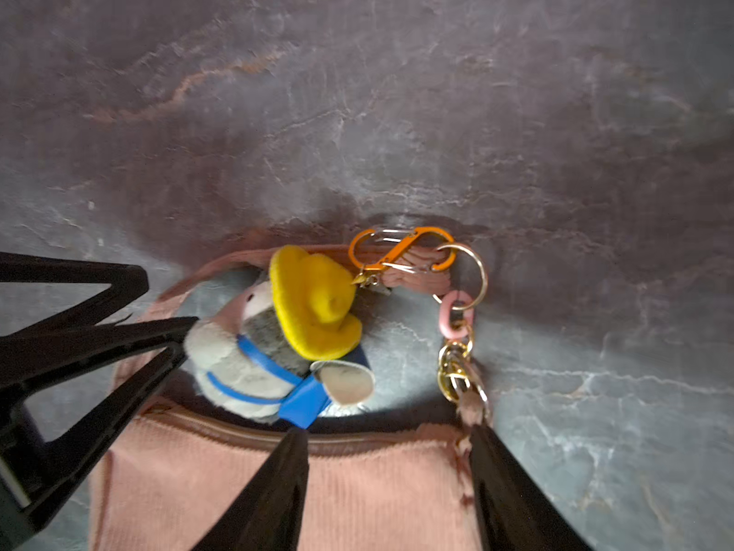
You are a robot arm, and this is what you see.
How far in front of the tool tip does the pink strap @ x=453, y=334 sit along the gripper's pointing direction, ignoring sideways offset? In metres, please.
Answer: Estimated 0.063 metres.
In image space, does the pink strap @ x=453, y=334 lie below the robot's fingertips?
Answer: No.
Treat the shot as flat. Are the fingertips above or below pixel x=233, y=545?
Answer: In the shot, the fingertips are above pixel x=233, y=545.
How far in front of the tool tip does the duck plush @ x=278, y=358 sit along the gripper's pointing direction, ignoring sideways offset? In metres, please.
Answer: Estimated 0.041 metres.
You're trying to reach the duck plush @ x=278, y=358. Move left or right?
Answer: The duck plush @ x=278, y=358? left.
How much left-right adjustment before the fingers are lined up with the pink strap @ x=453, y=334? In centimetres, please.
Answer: That's 3.3 centimetres to the right.
